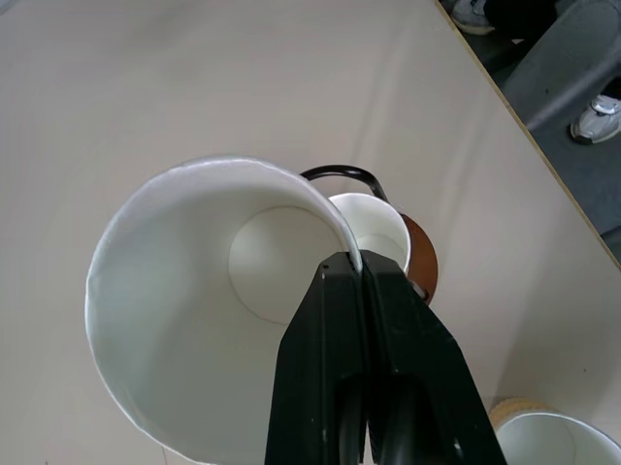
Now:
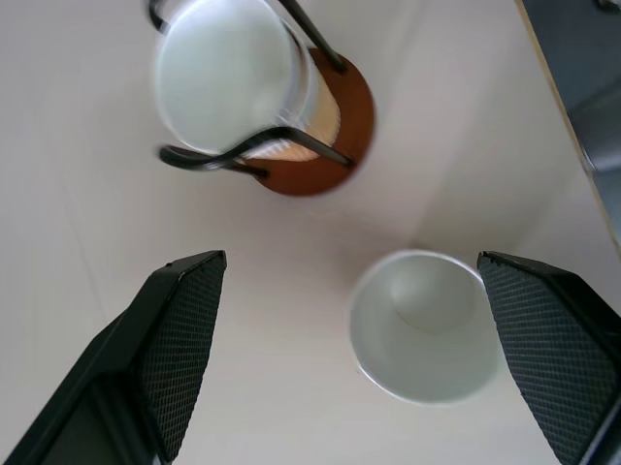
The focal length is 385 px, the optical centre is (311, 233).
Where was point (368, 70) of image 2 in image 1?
[426, 223]
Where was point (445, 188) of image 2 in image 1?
[512, 325]
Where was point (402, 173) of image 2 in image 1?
[468, 312]
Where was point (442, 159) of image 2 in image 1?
[505, 298]
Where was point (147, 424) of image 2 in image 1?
on the gripper
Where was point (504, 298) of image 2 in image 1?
on the gripper
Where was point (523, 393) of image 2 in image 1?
on the gripper
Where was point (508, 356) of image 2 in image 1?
on the gripper
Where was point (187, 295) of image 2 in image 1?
on the gripper
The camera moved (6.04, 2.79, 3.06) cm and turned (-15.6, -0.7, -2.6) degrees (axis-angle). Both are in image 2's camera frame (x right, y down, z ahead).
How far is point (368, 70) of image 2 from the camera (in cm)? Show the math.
In image 1: (426, 223)
Lens distortion: small
Corrected for the turn = (426, 223) rotated by (15.6, 0.7, 2.6) degrees = (439, 120)
Parallax in x = 439 - 368 = 71 px
Pixels from centre = 439 - 311 = 128 px
Depth = (focal length * move right - pixels from centre * move ahead) / parallax = (385 * 6.04 - 128 * 3.06) / 71 = (2325.4 - 391.68) / 71 = 1933.72 / 71 = 27.2 cm
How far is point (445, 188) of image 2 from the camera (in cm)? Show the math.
In image 1: (512, 325)
Lens distortion: small
Corrected for the turn = (512, 325) rotated by (15.6, 0.7, 2.6) degrees = (510, 228)
Parallax in x = 510 - 445 = 65 px
Pixels from centre = 510 - 311 = 199 px
Depth = (focal length * move right - pixels from centre * move ahead) / parallax = (385 * 6.04 - 199 * 3.06) / 65 = (2325.4 - 608.94) / 65 = 1716.46 / 65 = 26.4 cm
